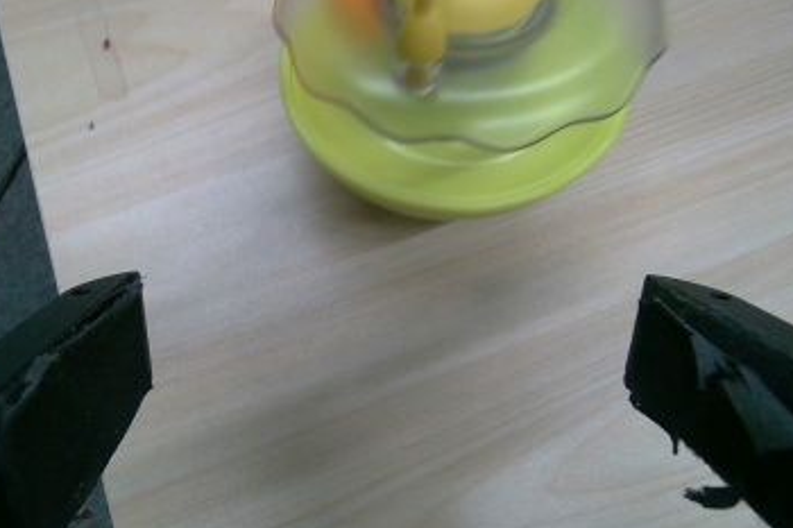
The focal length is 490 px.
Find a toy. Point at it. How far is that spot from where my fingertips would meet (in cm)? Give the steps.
Where the fingertips would meet: at (384, 298), depth ≈ 11.4 cm
Toy: at (463, 96), depth ≈ 9.4 cm
Ahead = object depth - fingertip depth = 9.4 - 11.4 = -2.0 cm
Right of the fingertips ≈ 1.3 cm
Down from the fingertips ≈ -4.0 cm
Straight-line distance = √(ahead² + right² + down²) = √((-2.0)² + 1.3² + (-4.0)²) = 4.7 cm
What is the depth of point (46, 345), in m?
0.07
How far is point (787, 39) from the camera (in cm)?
16.9
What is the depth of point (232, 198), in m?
0.16
